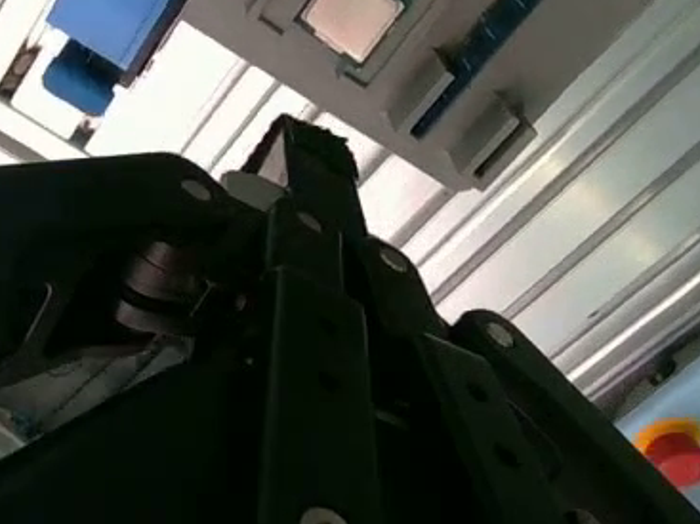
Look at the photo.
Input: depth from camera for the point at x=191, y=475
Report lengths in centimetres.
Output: 7.3
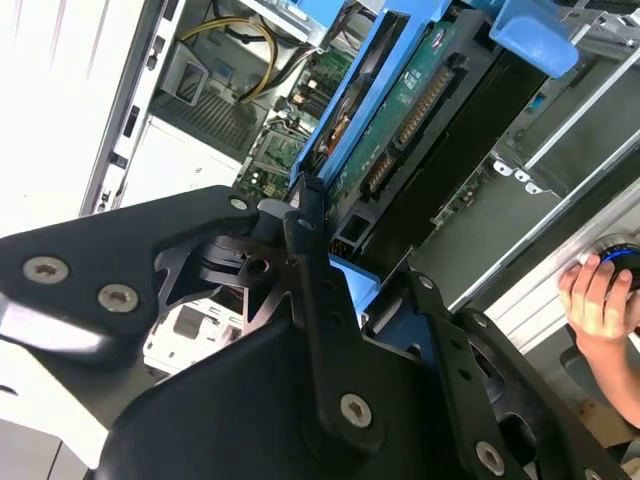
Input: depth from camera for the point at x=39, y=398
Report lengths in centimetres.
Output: 6.3
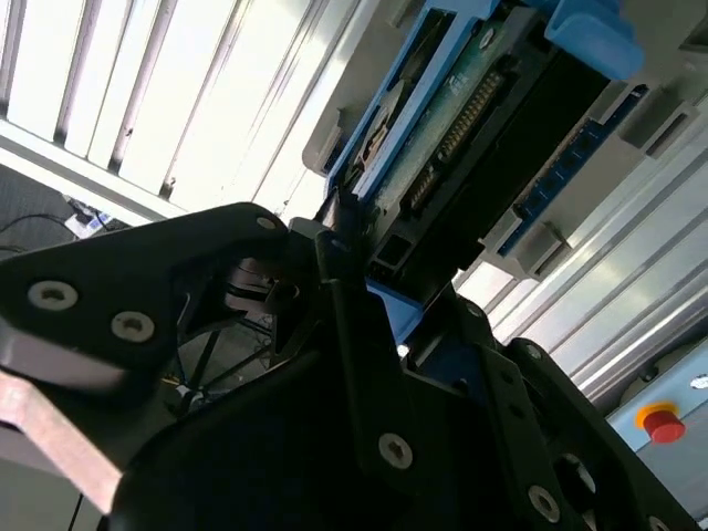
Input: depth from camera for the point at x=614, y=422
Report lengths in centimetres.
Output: 40.6
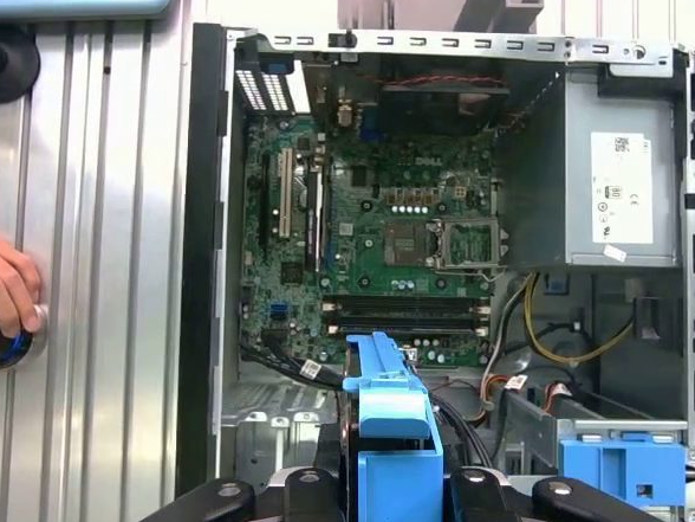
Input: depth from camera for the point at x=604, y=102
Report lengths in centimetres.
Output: 32.8
